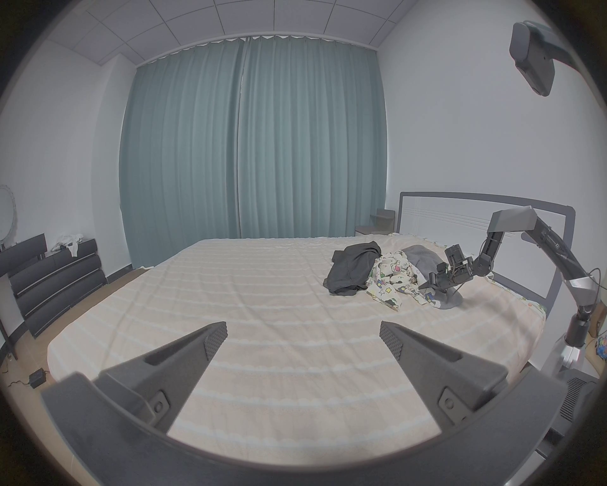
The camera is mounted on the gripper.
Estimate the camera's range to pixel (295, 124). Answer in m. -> ~1.472 metres
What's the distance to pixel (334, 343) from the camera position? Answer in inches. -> ~14.6 inches
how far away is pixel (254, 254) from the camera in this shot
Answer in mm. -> ~1041 millimetres
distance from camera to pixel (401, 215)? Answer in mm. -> ~1495 millimetres
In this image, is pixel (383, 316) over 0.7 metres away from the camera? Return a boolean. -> false
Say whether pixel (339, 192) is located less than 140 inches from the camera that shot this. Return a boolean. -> true
